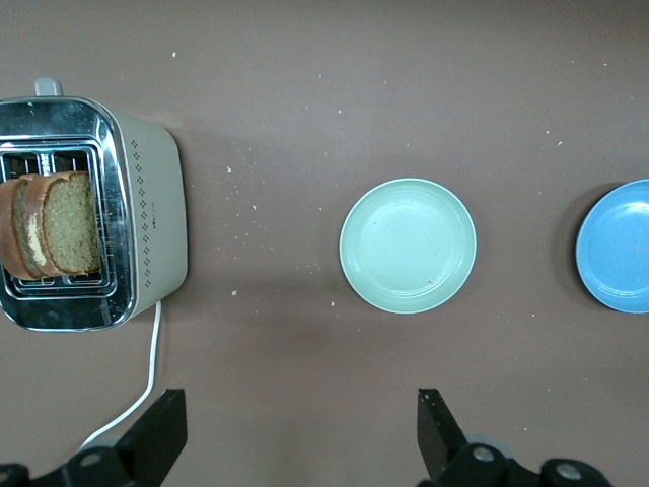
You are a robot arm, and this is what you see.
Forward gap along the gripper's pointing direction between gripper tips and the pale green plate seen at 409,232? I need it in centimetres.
42.5 centimetres
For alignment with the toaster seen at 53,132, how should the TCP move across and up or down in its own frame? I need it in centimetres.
left: 26.7 centimetres; up: 15.8 centimetres
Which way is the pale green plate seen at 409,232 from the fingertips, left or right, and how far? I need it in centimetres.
right: 13.0 centimetres
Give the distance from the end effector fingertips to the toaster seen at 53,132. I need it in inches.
15.5 inches
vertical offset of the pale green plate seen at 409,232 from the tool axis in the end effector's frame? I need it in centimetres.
up: 4.8 centimetres
